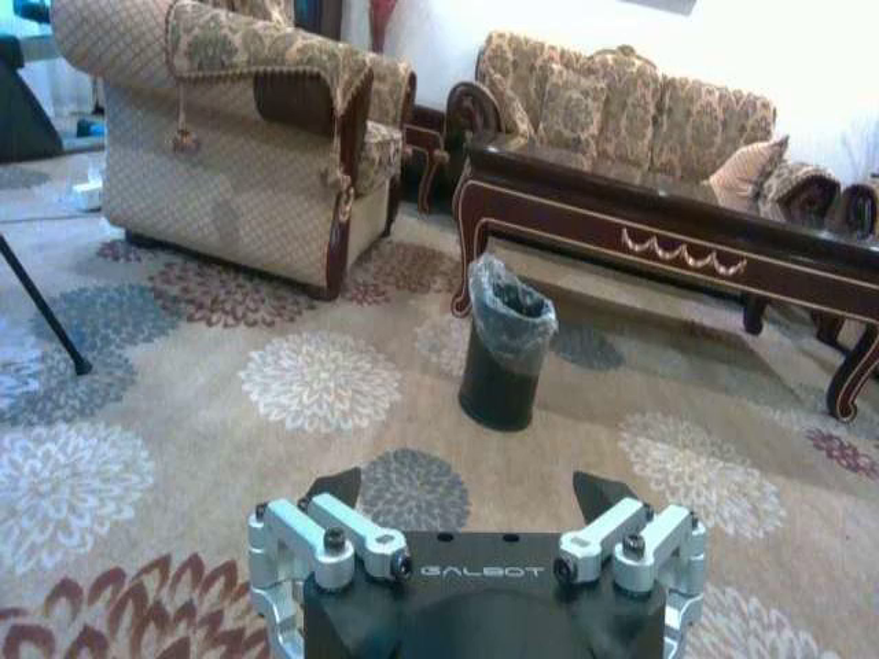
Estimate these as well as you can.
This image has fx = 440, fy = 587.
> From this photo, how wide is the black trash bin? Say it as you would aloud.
Twenty-one centimetres.
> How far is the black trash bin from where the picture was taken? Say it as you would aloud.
One hundred eighteen centimetres.
